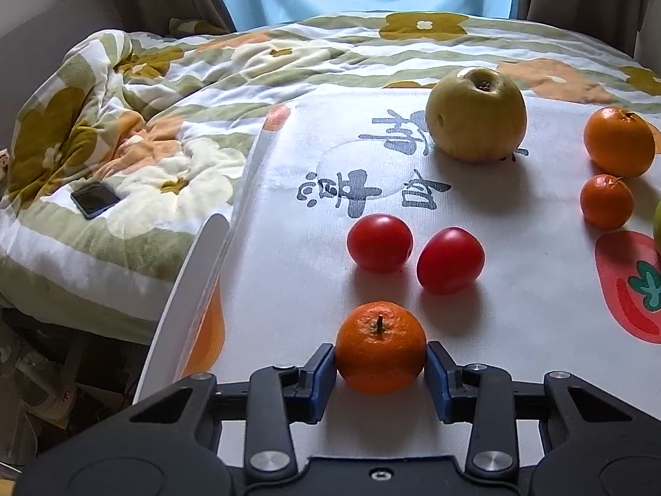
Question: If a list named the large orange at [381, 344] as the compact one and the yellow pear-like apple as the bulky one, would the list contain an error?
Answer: no

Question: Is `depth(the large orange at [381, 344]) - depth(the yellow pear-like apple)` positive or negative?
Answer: negative

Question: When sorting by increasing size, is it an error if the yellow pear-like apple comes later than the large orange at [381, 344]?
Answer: no

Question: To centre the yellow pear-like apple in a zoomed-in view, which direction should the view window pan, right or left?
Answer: right

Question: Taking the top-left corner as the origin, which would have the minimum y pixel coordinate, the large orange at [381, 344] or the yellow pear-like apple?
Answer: the yellow pear-like apple

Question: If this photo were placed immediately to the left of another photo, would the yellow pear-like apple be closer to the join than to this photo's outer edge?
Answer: yes

